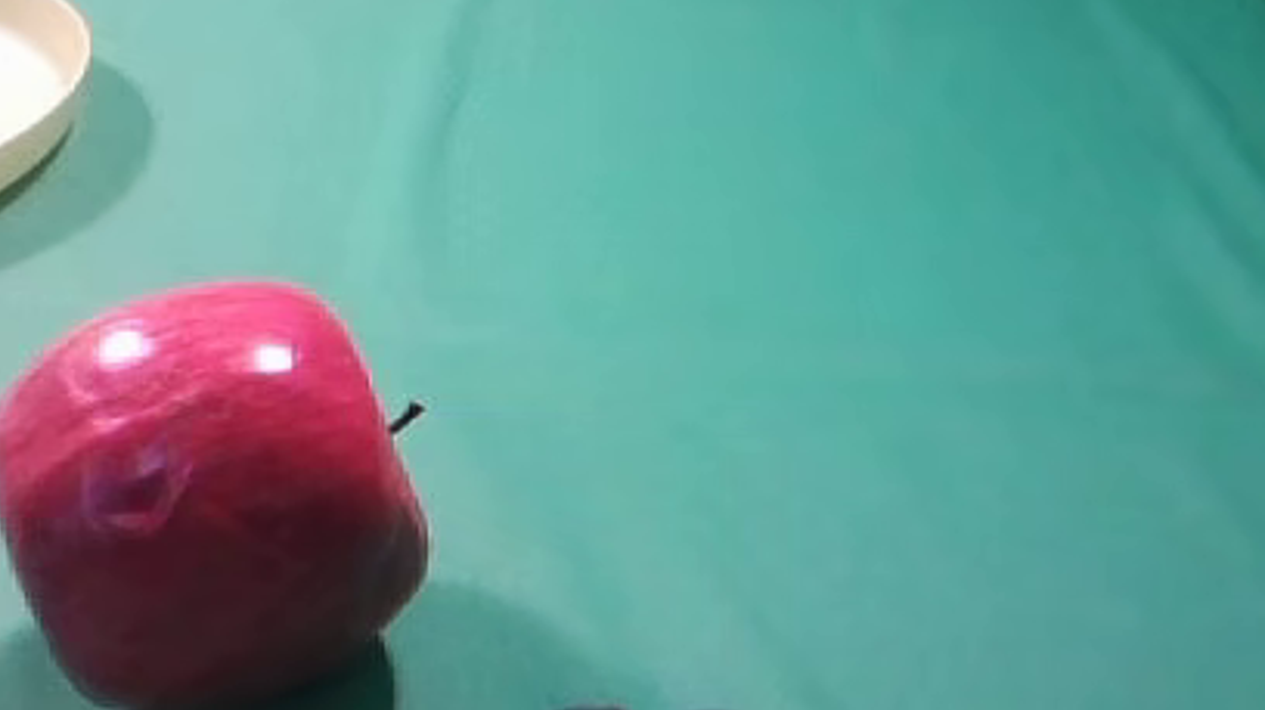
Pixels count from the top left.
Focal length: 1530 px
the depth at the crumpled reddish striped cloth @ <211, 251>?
I can't see the crumpled reddish striped cloth here.

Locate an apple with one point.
<209, 488>

